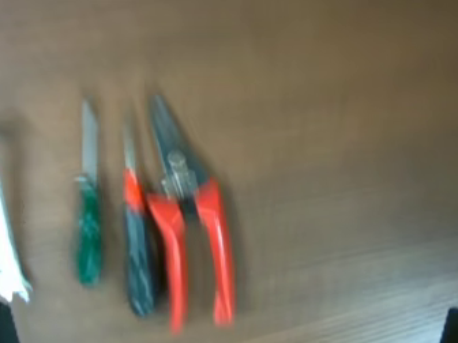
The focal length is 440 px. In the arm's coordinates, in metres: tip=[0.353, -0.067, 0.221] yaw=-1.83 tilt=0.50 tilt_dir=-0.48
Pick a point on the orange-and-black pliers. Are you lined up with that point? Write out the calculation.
Orange-and-black pliers: pixel (191, 198)
Spot straight below the gripper: (191, 230)
Error right in the image ≈ 0.000 m
Error up in the image ≈ 0.024 m
Image right, in the arm's axes = (cos(yaw), sin(yaw)) = (cos(-1.83), sin(-1.83)) = (-0.256, -0.967)
Image up, in the arm's axes = (-sin(yaw), cos(yaw)) = (0.967, -0.256)
Move = error right * image right + error up * image up = 0.000 * (-0.256, -0.967) + 0.024 * (0.967, -0.256) = (0.023, -0.006) m
Goal = tip + move = (0.353, -0.067) + (0.023, -0.006) = (0.376, -0.073) m
Length of the move = sqrt(0.023^2 + (-0.006)^2) = 0.024 m
Lined up (within 0.02 m)? 0.024 >= 0.02, so no
